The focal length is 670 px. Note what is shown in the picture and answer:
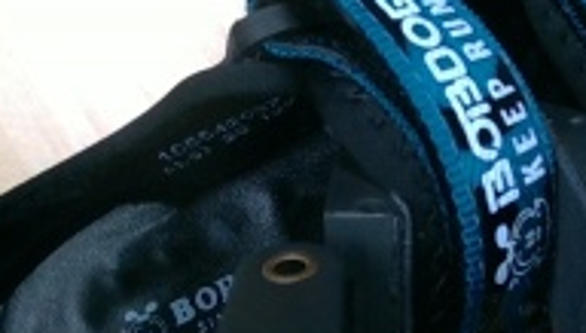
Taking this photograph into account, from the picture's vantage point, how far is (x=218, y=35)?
0.989 feet

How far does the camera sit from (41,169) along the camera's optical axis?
319mm

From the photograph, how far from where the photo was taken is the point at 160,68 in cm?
30.7

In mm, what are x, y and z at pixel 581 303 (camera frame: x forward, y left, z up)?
(72, -32, -16)

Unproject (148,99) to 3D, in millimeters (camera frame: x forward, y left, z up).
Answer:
(308, 62, 30)

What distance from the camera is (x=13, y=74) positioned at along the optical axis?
0.323 m

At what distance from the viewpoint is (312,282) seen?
0.227ft

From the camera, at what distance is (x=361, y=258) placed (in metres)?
0.074

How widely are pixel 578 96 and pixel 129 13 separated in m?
0.255

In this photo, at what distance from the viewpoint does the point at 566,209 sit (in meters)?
0.076

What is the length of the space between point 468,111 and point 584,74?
27mm

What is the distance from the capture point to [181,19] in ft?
1.002

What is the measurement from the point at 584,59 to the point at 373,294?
0.044 m

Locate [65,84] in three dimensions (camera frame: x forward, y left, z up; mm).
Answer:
(317, 100, 38)

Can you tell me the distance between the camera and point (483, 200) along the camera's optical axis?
2.85 inches
